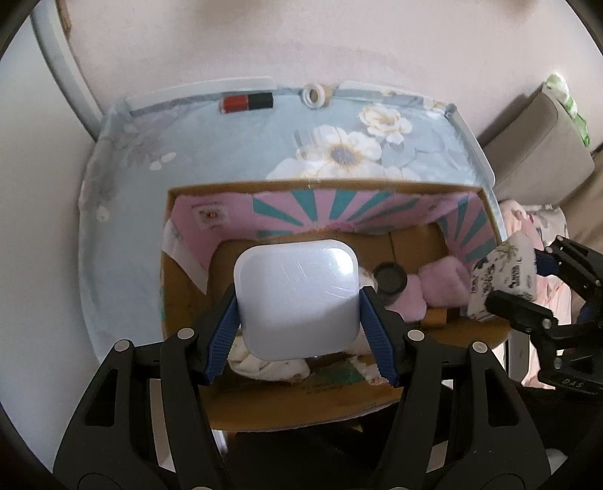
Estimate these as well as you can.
Question: At which pixel can you see a black cap, and how far away, in millimetres?
Answer: (390, 279), 191 millimeters

Question: closer one? pixel (148, 232) / the white rounded-square box at pixel (296, 298)
Answer: The white rounded-square box at pixel (296, 298).

Question: is there a cardboard box here
(yes/no)
Answer: Yes.

Question: Which is closer: pixel (132, 335), pixel (174, 74)?
Answer: Pixel (132, 335).

